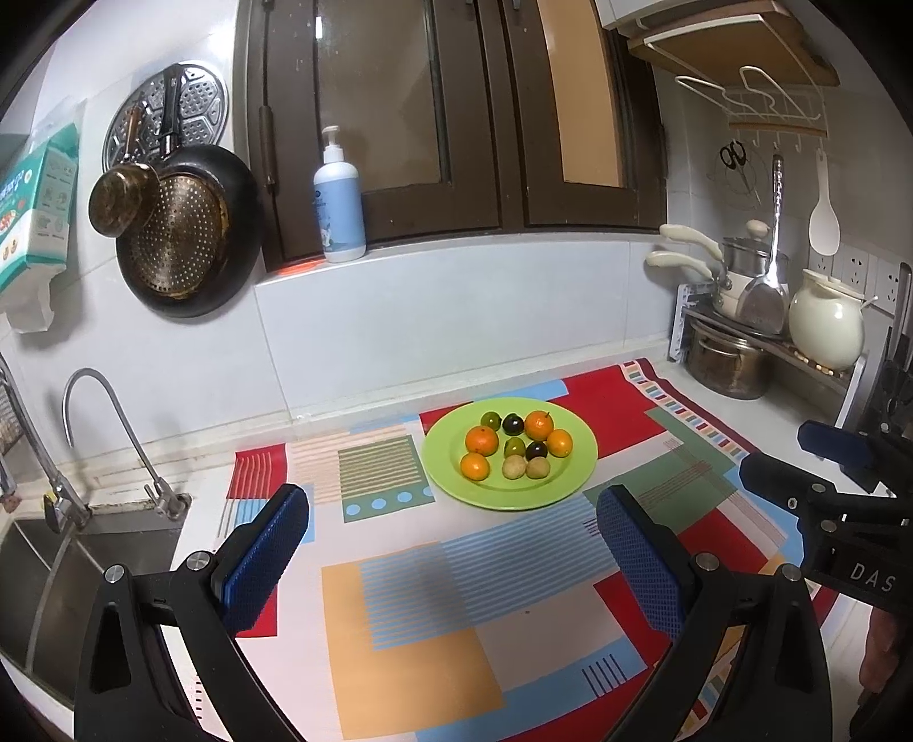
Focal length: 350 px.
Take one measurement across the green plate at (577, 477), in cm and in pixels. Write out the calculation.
Actual span ≈ 21.5 cm
Opposite edges: (421, 454), (597, 454)
Span in the image = 597 - 421 = 176 px
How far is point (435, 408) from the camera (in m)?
0.516
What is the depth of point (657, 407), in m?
0.491
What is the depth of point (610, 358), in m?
0.577
